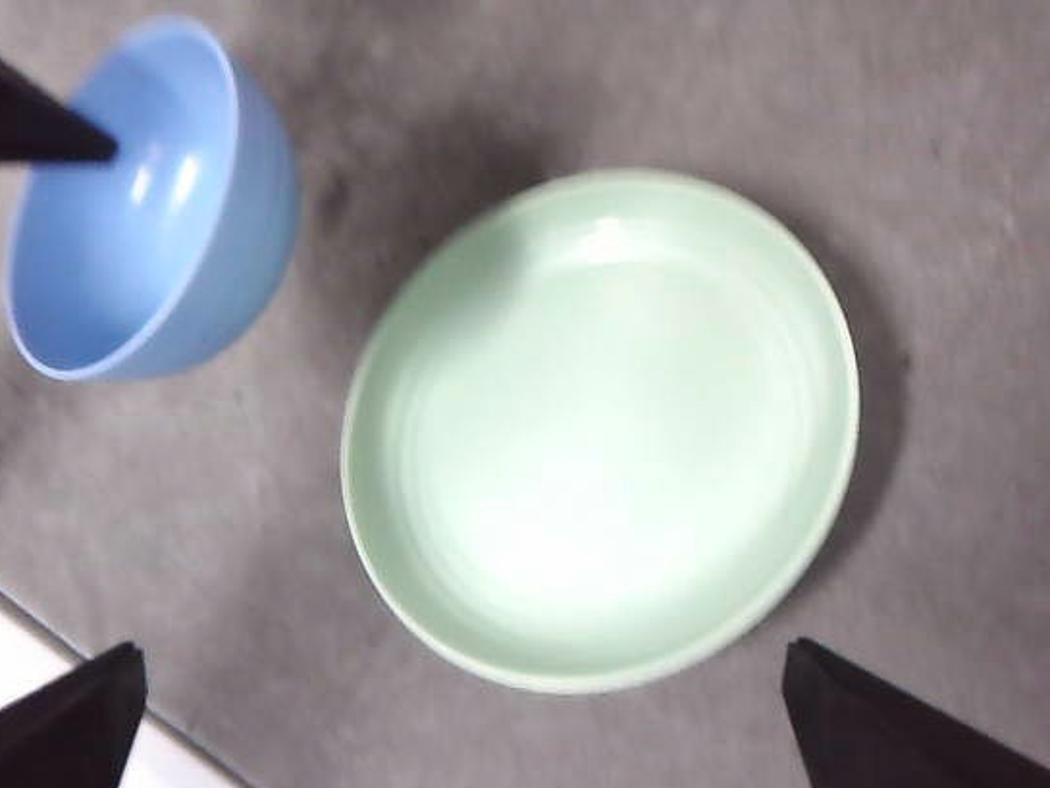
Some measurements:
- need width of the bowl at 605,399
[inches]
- 8 inches.
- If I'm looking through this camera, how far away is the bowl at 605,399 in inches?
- 13 inches.
